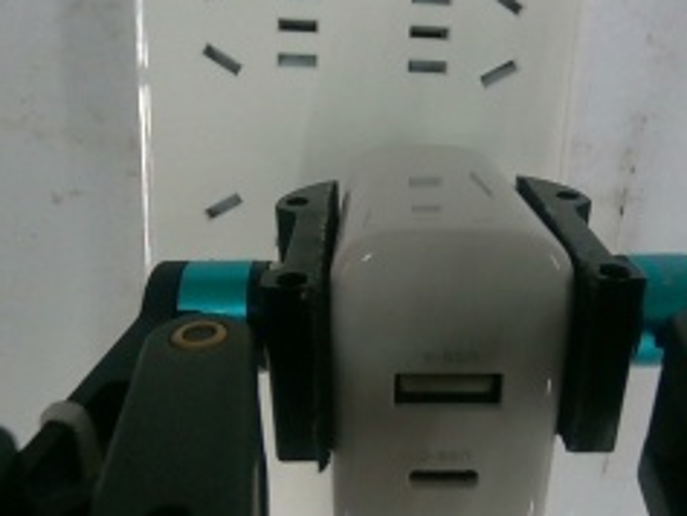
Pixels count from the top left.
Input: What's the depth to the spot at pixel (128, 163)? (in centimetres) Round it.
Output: Roughly 15 centimetres.
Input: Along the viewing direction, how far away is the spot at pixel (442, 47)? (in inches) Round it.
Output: Close to 5 inches.
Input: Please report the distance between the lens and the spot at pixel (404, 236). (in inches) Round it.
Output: Estimated at 3 inches.
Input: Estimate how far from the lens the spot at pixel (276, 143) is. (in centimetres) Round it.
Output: 12 centimetres or so.
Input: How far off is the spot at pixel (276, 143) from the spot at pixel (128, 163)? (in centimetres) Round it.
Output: Roughly 5 centimetres in a straight line.
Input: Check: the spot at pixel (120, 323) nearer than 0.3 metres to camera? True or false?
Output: True.
